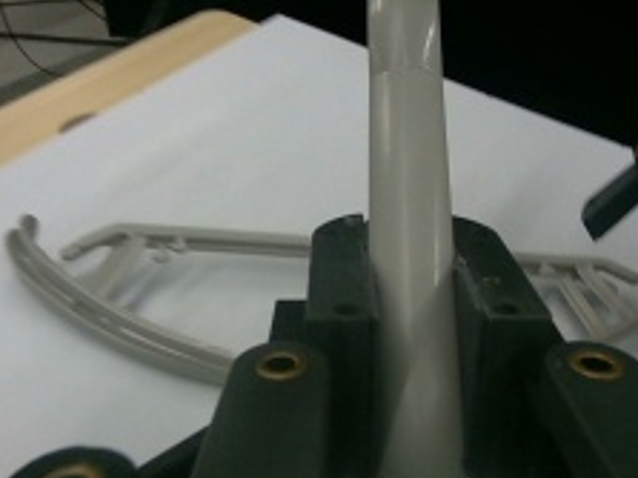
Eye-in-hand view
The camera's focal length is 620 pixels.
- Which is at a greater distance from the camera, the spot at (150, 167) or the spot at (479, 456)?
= spot at (150, 167)
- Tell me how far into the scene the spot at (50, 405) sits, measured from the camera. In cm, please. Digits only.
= 33.6
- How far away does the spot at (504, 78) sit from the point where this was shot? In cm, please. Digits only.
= 106.8
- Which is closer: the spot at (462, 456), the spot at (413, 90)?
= spot at (462, 456)
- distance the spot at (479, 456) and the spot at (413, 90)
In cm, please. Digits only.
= 7.3
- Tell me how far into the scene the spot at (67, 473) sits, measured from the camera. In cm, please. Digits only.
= 6.0
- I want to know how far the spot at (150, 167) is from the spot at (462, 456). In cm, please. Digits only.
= 42.9
